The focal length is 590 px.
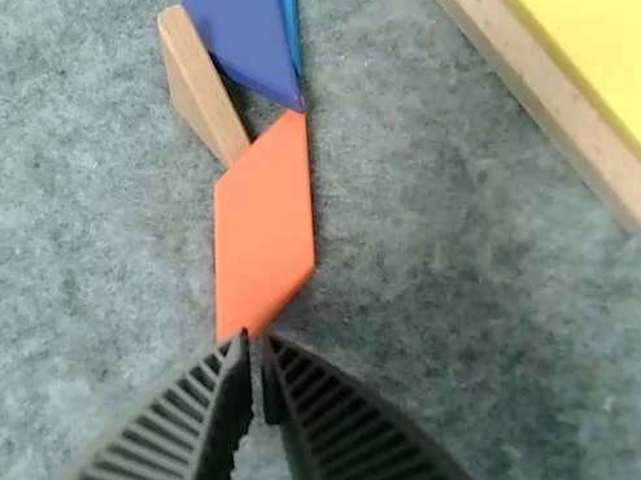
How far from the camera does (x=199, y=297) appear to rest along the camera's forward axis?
14.5 cm

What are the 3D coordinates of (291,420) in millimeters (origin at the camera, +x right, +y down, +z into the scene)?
(-5, 31, 101)

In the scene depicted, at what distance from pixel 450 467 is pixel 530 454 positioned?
5.3cm

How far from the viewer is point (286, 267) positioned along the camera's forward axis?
137mm

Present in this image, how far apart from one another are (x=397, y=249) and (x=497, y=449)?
5.0 centimetres

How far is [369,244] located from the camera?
14.7 cm

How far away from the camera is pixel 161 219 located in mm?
152

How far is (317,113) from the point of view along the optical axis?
15.8 cm

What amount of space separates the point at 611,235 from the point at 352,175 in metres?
0.06

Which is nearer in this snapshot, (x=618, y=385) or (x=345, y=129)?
(x=618, y=385)

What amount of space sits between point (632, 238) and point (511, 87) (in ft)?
0.15

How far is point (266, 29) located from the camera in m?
0.15

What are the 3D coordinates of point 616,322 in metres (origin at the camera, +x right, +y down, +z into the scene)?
(0.066, 0.018, 0.135)

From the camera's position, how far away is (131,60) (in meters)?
0.17

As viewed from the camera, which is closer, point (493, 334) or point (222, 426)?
point (222, 426)

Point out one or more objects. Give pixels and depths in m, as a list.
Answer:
- orange parallelogram (266,227): 0.140 m

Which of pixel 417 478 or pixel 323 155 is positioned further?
pixel 323 155

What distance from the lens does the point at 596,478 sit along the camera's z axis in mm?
128
